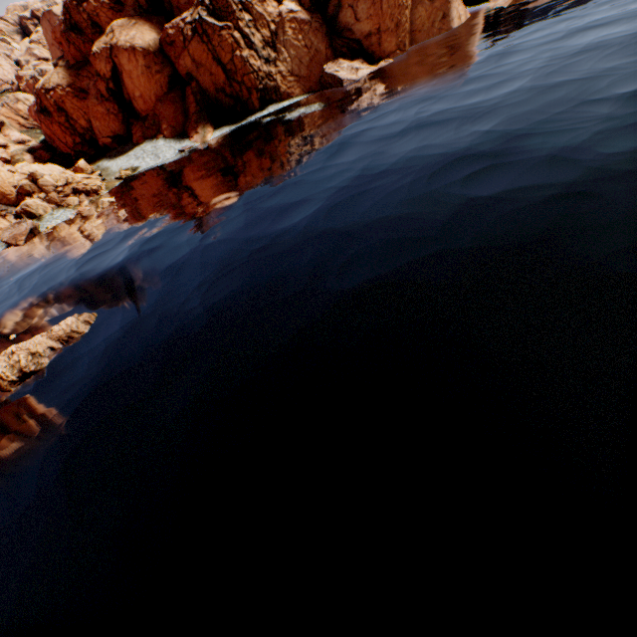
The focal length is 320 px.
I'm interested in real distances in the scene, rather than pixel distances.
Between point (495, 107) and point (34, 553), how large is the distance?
105ft

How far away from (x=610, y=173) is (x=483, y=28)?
47150 mm

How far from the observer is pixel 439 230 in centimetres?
1397

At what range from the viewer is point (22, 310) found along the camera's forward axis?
75.2 feet

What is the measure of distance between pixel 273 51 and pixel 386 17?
1750cm

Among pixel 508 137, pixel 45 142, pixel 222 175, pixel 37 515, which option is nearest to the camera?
pixel 37 515

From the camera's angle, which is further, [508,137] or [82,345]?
[508,137]

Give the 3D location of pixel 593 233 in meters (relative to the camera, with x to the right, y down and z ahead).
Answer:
(9.55, -2.95, 11.05)

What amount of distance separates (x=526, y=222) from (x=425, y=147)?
11187 mm

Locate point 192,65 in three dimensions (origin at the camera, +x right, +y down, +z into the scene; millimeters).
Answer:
(-19519, -39269, 49375)

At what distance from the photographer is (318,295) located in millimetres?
13398

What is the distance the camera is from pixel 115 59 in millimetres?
53562

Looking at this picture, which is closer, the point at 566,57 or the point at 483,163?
the point at 483,163

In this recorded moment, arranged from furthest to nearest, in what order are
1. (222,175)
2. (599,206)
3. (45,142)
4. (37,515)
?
(45,142) → (222,175) → (599,206) → (37,515)

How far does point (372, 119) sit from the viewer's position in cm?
2920

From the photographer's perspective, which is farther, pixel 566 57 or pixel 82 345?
pixel 566 57

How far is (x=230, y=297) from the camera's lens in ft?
50.6

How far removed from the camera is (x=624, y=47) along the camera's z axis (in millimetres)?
22453

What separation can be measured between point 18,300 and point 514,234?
33.3 meters

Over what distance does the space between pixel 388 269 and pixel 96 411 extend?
13.0 metres

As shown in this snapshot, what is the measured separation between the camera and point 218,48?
47.4 meters

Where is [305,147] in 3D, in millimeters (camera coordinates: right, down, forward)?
(-1254, -15936, 29734)

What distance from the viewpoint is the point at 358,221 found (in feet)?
55.0
